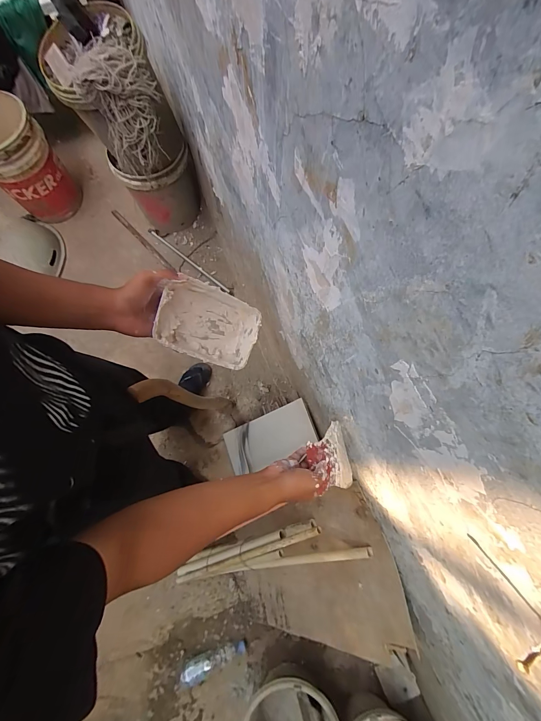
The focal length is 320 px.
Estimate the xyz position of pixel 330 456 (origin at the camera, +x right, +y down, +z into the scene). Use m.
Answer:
(0.113, 0.180, 0.606)

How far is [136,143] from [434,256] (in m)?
1.131

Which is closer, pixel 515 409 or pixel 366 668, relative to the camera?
pixel 515 409

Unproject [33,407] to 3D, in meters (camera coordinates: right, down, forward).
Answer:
(-0.254, 0.051, 0.345)

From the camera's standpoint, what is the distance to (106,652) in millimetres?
1214

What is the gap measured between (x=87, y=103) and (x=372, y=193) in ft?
3.557

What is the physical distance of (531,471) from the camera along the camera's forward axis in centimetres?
22.6

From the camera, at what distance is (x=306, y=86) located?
31.5cm

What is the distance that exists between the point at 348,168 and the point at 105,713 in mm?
1840

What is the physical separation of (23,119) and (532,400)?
193.9 centimetres

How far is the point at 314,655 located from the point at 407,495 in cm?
113.4

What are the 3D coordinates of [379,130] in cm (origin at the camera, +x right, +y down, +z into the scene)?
(8.1, -17.0, 23.8)

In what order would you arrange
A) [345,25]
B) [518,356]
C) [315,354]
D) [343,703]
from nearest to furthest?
[518,356], [345,25], [315,354], [343,703]

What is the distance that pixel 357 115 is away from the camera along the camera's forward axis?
0.255 meters

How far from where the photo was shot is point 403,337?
321 mm

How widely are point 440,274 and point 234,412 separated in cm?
125.1

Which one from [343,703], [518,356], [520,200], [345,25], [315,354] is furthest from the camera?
[343,703]

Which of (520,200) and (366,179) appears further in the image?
(366,179)

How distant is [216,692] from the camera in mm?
1186

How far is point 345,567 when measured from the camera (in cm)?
83.6

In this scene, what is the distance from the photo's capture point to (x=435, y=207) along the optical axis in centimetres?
21.5

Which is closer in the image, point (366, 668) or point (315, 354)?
point (315, 354)

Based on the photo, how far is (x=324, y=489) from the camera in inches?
22.63
